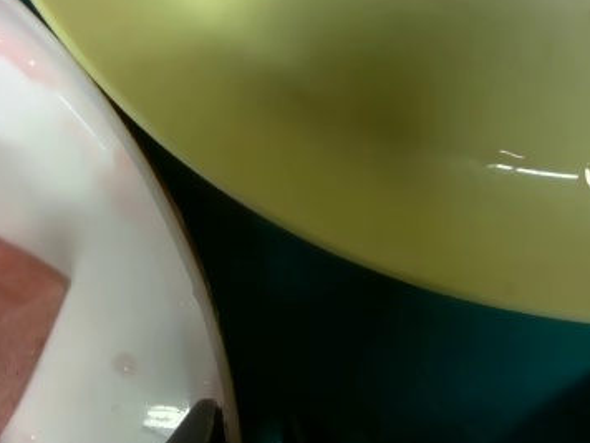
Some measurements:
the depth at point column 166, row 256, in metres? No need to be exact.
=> Point column 166, row 256 sits about 0.09 m away.
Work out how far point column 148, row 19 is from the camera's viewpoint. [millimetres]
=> Roughly 78 mm from the viewpoint.
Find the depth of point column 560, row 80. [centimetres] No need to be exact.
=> That's 8 cm.
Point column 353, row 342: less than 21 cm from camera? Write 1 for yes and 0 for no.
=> 1
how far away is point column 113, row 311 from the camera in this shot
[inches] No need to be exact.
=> 4 in, roughly.
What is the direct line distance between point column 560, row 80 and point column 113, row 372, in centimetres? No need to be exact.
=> About 9 cm apart.
